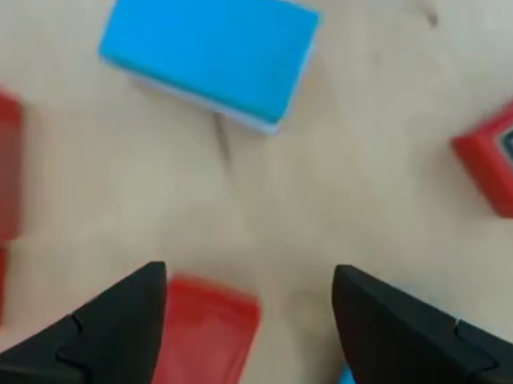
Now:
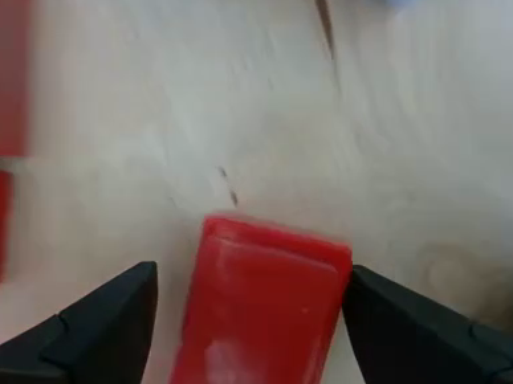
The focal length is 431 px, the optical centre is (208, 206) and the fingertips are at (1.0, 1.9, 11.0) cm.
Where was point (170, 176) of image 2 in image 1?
[122, 250]
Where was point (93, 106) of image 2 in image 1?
[67, 202]
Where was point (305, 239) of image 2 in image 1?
[227, 293]
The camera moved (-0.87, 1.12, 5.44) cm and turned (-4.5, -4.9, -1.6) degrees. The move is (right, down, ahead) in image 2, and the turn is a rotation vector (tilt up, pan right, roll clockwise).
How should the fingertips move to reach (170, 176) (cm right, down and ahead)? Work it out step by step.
Match in image 1: (122, 250)
Lens distortion: small
With the camera's turn undone = (122, 250) rotated by (4.5, 4.9, 1.6) degrees = (159, 214)
Shift in y = 214 − 176 = 38 px
Pixels from centre = 214 − 206 = 8 px
Depth = (focal length × move down − pixels from centre × move ahead) / shift = (431 × 1.12 − 8 × 5.44) / 38 = (482.72 − 43.52) / 38 = 439.2 / 38 = 11.6 cm
Right of the camera = (x − centre x) × depth / focal length = (170 − 208) × 11.6 / 431 = -1.0 cm
Down from the camera = (y − centre y) × depth / focal length = (176 − 206) × 11.6 / 431 = -0.8 cm
Offset = (right, down, depth) − fingertips = (-1.0, -0.8, 11.6) − (1.0, 1.9, 11.0) = (-2.0, -2.7, 0.6) cm
Between the fingers? no
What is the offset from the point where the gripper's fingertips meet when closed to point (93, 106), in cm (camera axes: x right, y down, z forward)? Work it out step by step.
Match in image 1: (67, 202)
Lens distortion: small
With the camera's turn undone = (67, 202) rotated by (4.5, 4.9, 1.6) degrees = (107, 165)
Shift in y = 165 − 106 = 59 px
Pixels from centre = 165 − 206 = -41 px
Depth = (focal length × move down − pixels from centre × move ahead) / shift = (431 × 1.12 − (-41) × 5.44) / 59 = (482.72 − (-223.04)) / 59 = 705.76 / 59 = 12.0 cm
Right of the camera = (x − centre x) × depth / focal length = (93 − 208) × 12.0 / 431 = -3.2 cm
Down from the camera = (y − centre y) × depth / focal length = (106 − 206) × 12.0 / 431 = -2.8 cm
Offset = (right, down, depth) − fingertips = (-3.2, -2.8, 12.0) − (1.0, 1.9, 11.0) = (-4.2, -4.7, 1.0) cm
Between the fingers? no
